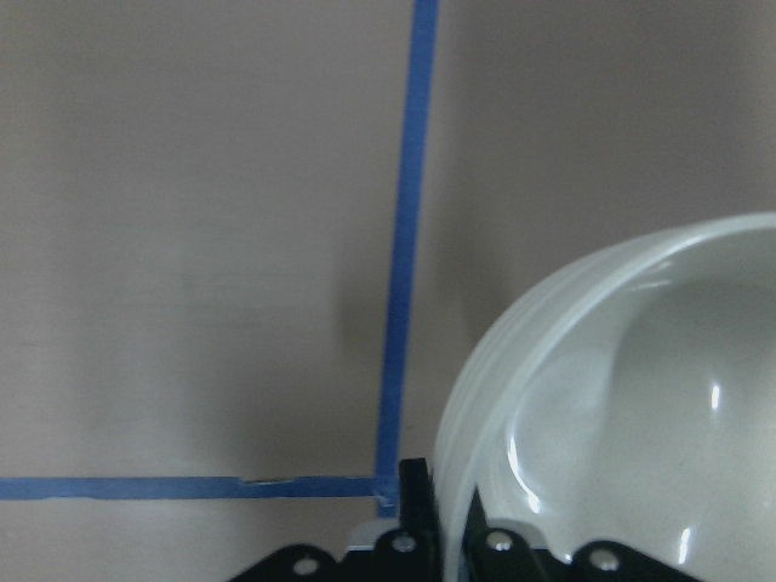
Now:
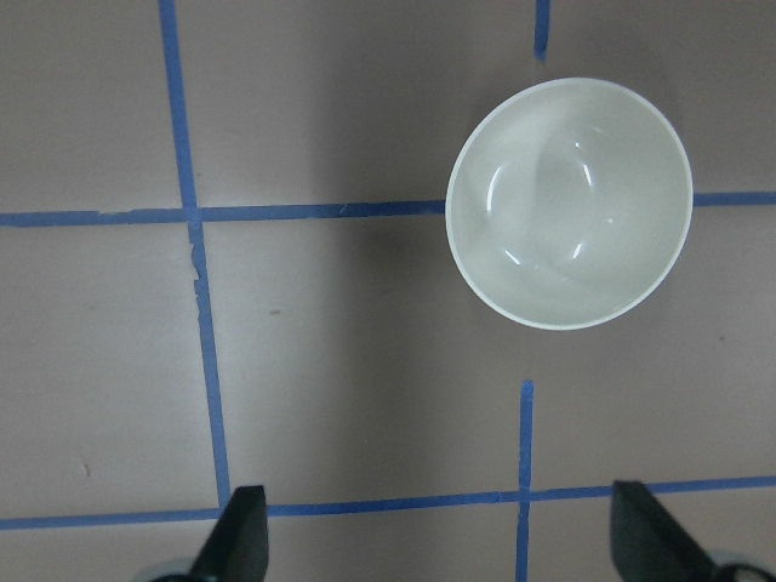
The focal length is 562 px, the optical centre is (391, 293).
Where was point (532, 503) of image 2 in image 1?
out of view
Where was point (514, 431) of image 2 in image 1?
out of view
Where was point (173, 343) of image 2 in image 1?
out of view
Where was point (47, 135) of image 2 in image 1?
out of view
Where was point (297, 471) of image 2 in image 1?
out of view
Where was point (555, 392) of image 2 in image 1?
out of view
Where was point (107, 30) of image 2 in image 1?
out of view
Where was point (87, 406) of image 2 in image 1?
out of view
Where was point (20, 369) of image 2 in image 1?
out of view
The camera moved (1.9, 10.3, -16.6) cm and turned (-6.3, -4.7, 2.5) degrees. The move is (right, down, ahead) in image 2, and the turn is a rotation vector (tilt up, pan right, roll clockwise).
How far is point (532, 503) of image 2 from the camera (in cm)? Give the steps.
Same point in image 1: out of view, so can't triangulate
Depth by eye: about 46.2 cm
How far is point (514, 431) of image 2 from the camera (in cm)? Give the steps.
Same point in image 1: out of view, so can't triangulate
Depth by eye: about 44.6 cm
